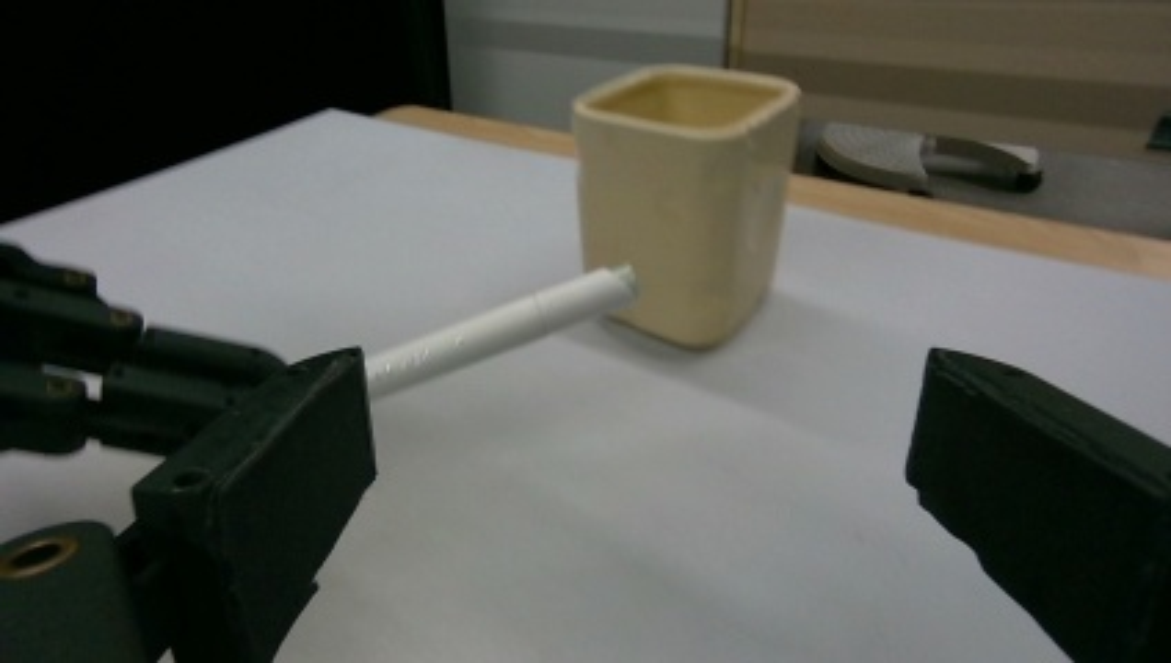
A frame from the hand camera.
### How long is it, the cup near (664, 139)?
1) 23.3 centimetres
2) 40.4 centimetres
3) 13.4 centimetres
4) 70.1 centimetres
3) 13.4 centimetres

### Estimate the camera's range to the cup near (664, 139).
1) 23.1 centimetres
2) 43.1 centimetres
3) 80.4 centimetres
1) 23.1 centimetres

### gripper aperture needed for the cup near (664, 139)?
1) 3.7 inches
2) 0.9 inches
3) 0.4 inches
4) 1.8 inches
1) 3.7 inches

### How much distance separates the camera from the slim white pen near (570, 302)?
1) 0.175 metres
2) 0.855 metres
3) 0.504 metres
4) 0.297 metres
1) 0.175 metres

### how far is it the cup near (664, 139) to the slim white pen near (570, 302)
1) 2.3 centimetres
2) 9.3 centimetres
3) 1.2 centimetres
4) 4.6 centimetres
2) 9.3 centimetres

